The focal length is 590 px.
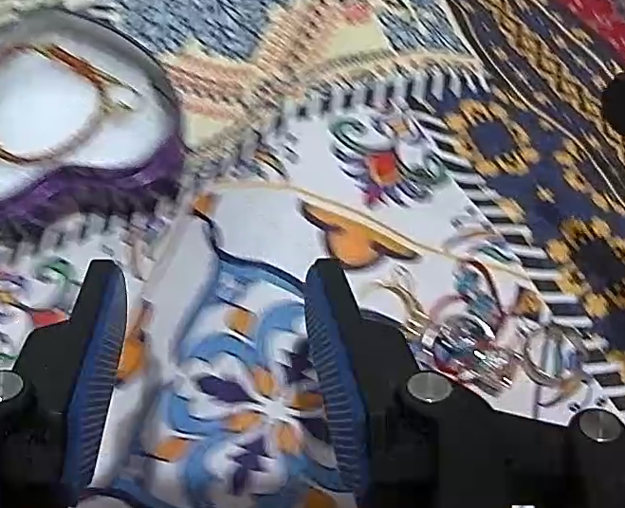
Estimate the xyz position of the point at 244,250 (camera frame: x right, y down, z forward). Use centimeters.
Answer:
(-2.2, -0.1, 19.3)

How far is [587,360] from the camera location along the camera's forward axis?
0.576 ft

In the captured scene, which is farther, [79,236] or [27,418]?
[79,236]

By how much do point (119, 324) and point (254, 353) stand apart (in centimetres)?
6.7

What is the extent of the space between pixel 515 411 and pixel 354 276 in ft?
0.222

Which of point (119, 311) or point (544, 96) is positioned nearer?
point (119, 311)

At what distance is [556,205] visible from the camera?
214 mm

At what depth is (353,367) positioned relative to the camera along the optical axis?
0.304 ft

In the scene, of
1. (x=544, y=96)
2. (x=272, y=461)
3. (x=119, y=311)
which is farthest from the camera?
(x=544, y=96)

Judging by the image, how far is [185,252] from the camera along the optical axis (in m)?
0.207

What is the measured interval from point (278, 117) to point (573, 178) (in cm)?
12.5

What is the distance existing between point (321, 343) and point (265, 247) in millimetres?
86

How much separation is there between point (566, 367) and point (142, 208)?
0.169 metres

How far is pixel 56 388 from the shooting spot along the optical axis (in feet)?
0.261

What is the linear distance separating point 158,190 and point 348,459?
6.43 inches

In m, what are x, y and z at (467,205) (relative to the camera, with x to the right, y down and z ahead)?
(0.057, -0.016, 0.210)

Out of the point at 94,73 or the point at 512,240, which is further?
the point at 94,73

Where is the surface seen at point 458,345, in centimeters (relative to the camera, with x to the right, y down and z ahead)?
(4.6, 2.9, 17.7)

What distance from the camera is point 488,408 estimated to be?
82mm

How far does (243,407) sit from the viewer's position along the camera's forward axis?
6.36 inches

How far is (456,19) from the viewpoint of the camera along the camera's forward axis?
280mm

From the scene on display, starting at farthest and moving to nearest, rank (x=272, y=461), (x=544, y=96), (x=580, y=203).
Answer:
(x=544, y=96)
(x=580, y=203)
(x=272, y=461)

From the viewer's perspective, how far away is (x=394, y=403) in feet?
0.279
